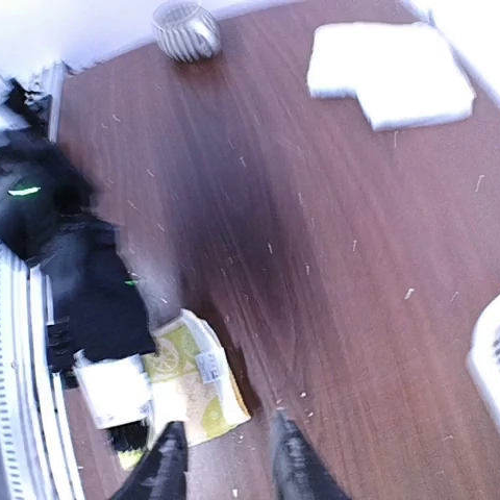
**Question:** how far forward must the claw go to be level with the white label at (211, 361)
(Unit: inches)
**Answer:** About 8.3 inches

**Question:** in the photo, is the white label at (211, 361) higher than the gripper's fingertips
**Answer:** Yes

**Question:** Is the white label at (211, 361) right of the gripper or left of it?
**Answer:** Left

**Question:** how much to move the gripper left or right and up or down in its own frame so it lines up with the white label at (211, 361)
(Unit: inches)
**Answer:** Left by 0.6 inches; down by 6.3 inches

